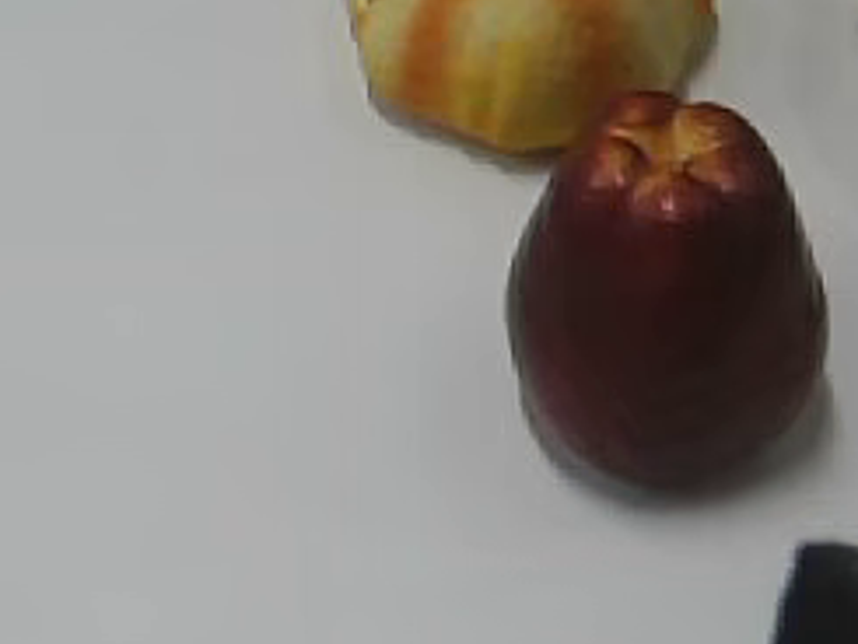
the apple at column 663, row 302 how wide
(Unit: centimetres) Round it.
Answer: 6 centimetres
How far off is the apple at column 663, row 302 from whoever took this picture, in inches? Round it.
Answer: 14 inches
